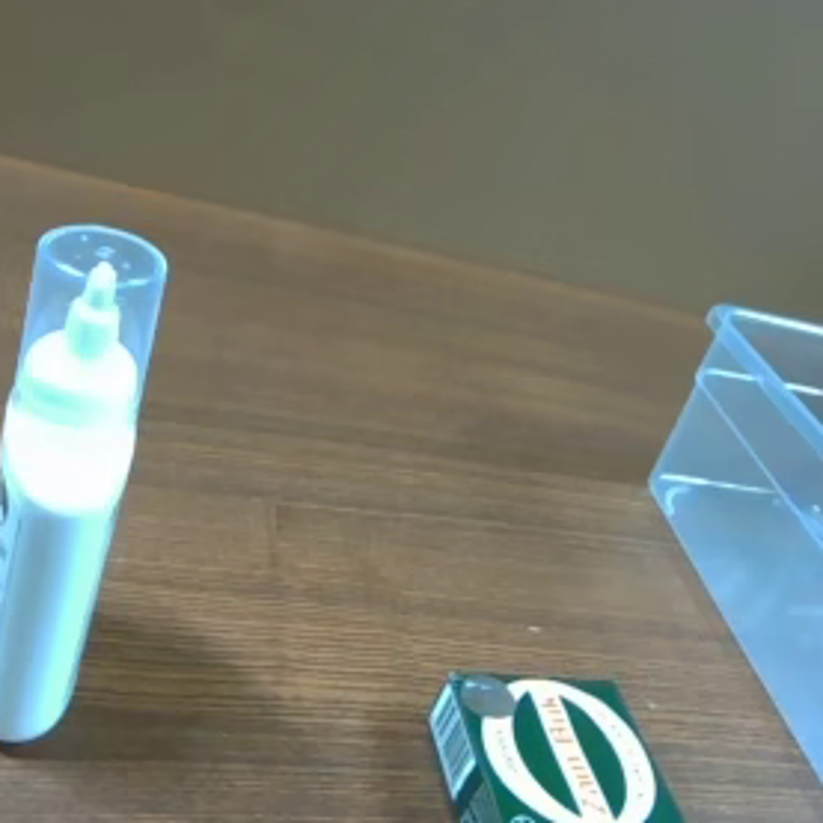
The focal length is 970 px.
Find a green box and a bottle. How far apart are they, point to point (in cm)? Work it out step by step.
Green box: pixel (548, 771), depth ≈ 28.1 cm
Bottle: pixel (66, 456), depth ≈ 21.9 cm
Difference across the image ≈ 15.4 cm
Depth difference = 28.1 − 21.9 = 6.2 cm
Straight-line distance = √(difference across the image² + depth difference²) = √(15.4² + 6.2²) = 16.6 cm
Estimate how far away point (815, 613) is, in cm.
36.9
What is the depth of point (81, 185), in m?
0.570
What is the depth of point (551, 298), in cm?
65.5
